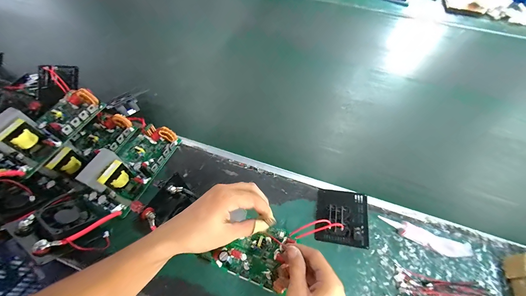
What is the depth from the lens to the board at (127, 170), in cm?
44.9
